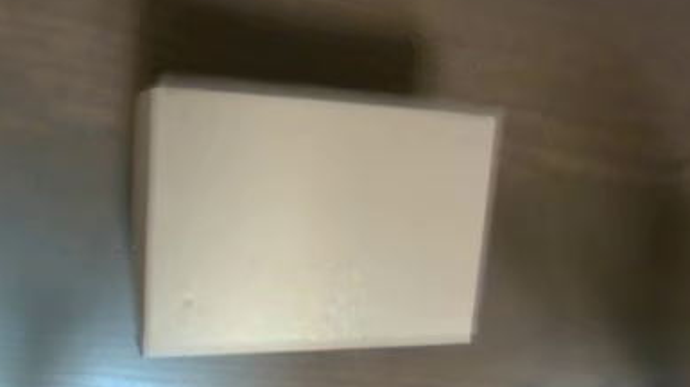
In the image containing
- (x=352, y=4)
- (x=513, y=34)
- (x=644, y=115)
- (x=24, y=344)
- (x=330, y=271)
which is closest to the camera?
(x=330, y=271)

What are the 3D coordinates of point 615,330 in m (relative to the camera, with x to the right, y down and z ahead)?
(0.238, 0.123, 0.549)

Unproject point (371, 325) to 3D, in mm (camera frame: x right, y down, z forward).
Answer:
(14, 75, 331)

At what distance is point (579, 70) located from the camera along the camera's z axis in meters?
0.498

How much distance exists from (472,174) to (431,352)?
18.6 cm

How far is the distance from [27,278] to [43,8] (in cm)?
16.6

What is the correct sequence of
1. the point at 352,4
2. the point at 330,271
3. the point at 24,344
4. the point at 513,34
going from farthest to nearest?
the point at 513,34 > the point at 352,4 > the point at 24,344 > the point at 330,271

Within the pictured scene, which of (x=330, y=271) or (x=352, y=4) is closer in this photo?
(x=330, y=271)

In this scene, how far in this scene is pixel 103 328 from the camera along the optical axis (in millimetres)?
364

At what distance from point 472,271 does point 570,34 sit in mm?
238

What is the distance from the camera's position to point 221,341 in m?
0.294

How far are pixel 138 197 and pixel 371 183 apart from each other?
0.129 metres

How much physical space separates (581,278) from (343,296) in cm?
28.7

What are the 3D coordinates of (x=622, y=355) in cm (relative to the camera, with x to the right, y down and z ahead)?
(24.8, 14.8, 55.6)

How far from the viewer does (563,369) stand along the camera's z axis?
53.0 centimetres

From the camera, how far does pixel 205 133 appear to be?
0.281m

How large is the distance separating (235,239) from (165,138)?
6.1 cm

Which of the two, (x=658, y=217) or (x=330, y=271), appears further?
(x=658, y=217)

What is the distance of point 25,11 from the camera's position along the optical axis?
1.080ft

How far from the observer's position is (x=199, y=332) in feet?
0.946

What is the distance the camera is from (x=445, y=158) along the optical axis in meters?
0.338

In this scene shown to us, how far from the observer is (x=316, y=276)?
1.025ft
